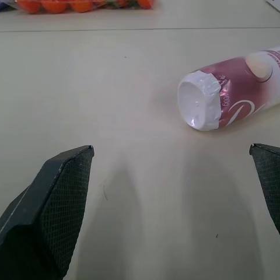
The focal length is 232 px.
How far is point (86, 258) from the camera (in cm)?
9.3
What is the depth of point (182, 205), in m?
0.112
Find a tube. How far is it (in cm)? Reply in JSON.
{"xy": [252, 81], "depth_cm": 14.1}
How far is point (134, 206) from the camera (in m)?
0.112
